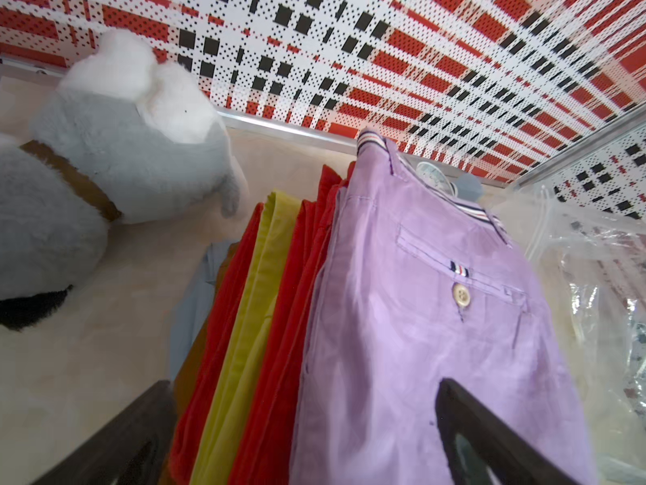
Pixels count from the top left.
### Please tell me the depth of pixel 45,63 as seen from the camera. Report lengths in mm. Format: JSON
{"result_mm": 313}

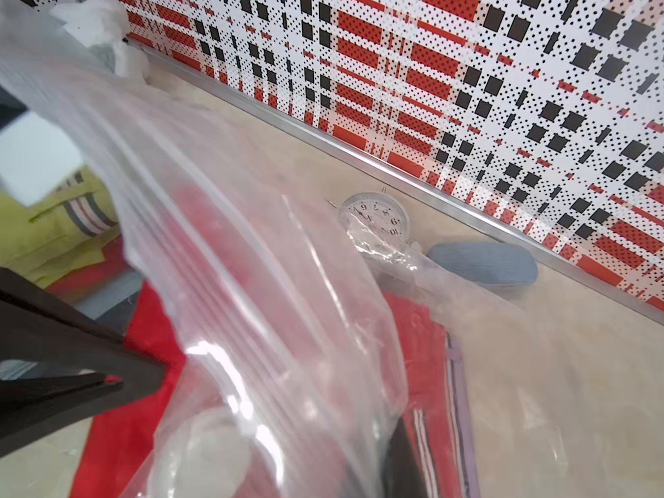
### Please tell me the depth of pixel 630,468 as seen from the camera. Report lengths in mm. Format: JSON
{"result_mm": 340}

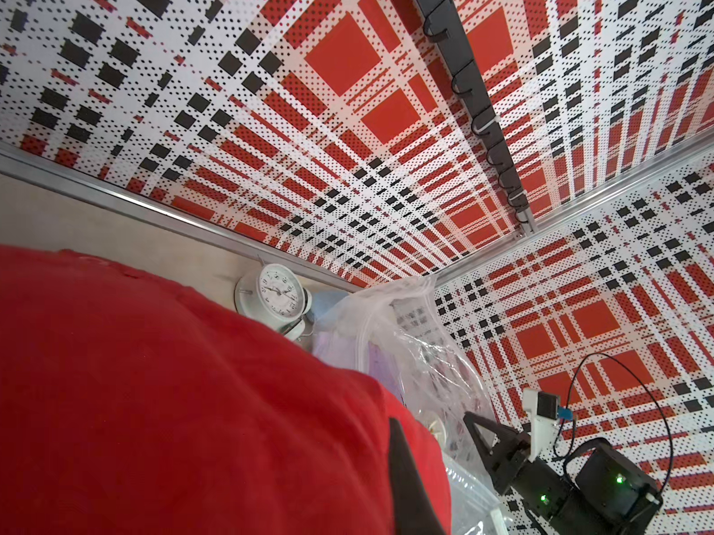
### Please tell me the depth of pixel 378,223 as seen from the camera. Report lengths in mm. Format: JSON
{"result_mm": 692}

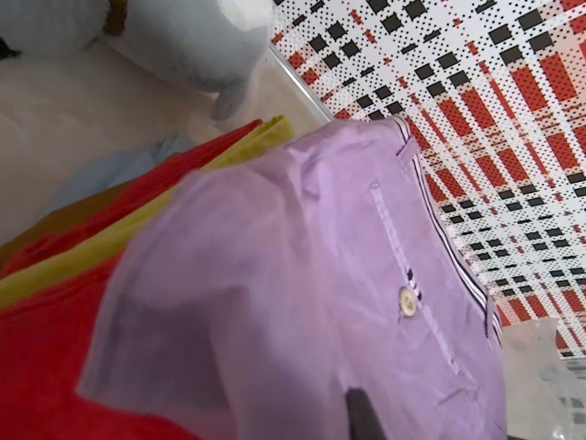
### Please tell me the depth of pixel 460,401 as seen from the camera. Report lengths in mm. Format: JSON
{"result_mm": 269}

